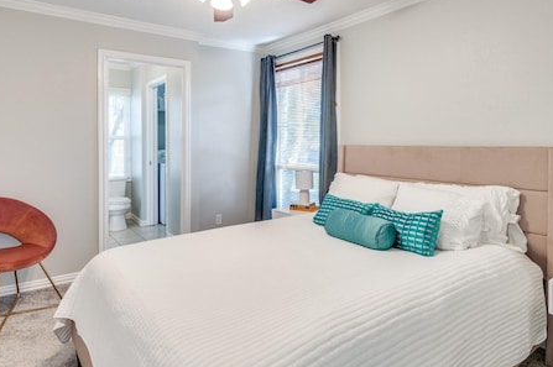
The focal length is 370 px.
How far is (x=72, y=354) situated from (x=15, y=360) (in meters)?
0.31

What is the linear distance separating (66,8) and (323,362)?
142 inches

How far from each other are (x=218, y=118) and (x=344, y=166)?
1758 millimetres

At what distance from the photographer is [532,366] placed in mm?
2199

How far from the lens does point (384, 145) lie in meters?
3.21

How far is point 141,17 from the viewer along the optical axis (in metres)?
3.50

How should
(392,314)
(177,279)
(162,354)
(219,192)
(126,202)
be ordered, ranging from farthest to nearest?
(126,202) → (219,192) → (177,279) → (392,314) → (162,354)

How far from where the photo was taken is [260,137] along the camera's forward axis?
450cm

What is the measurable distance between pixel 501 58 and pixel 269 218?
112 inches

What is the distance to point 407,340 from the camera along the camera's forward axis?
4.54 ft

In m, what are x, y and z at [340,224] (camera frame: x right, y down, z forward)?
(0.42, 0.26, 2.39)

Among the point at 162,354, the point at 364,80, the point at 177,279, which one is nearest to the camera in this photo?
the point at 162,354

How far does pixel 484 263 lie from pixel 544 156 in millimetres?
813

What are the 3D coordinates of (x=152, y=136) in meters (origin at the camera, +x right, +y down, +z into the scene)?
(-1.84, -0.71, 5.50)

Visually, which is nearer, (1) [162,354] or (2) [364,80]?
(1) [162,354]

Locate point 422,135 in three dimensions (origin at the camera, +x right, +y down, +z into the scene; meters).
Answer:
(1.18, -0.39, 2.94)

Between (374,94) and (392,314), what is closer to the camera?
(392,314)

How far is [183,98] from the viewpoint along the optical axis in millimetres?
4101

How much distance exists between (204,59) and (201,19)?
75cm

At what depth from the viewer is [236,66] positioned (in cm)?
449

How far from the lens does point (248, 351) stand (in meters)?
1.13

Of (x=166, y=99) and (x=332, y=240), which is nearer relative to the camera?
(x=332, y=240)

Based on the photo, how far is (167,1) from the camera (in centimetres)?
309
